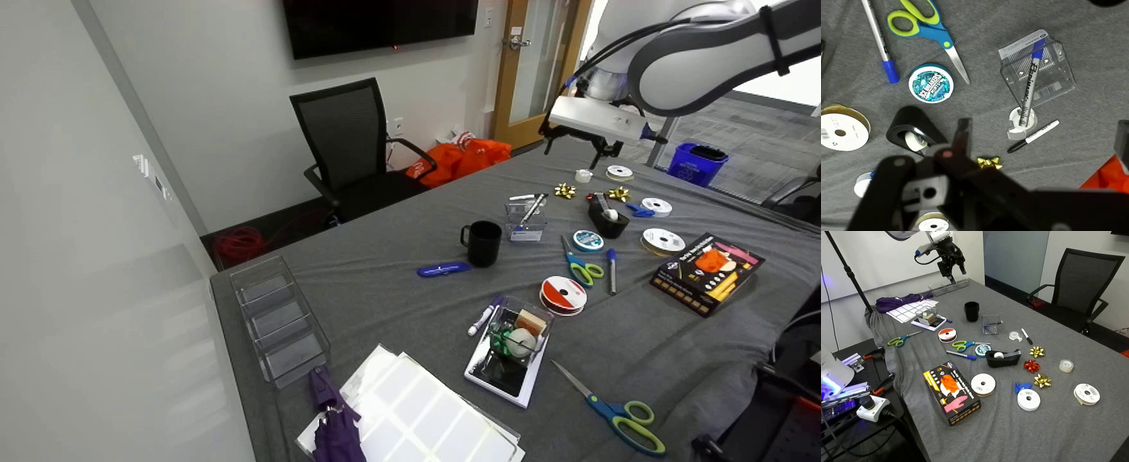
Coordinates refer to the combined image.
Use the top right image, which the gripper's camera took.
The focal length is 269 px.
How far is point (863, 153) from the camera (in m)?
0.578
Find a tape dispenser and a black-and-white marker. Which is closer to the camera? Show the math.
Tape dispenser: at (909, 125), depth ≈ 47.5 cm
Black-and-white marker: at (1035, 136), depth ≈ 60.8 cm
Comparison: 47.5 < 60.8
Closer: tape dispenser
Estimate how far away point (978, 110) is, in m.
0.552
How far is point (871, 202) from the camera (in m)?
0.086
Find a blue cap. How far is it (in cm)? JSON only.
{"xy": [1038, 50], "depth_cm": 43.8}
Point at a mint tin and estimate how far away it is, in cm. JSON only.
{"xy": [930, 84], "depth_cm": 47.9}
